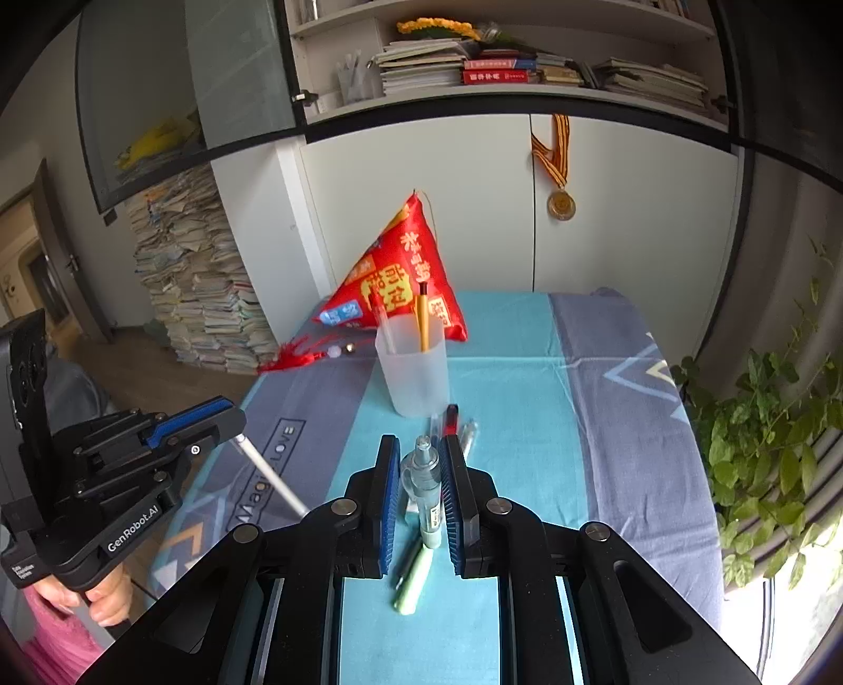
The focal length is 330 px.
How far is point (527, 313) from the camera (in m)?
0.477
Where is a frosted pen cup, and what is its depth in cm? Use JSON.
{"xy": [417, 377], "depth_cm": 31.4}
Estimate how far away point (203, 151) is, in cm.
37.1
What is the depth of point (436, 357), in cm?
30.5
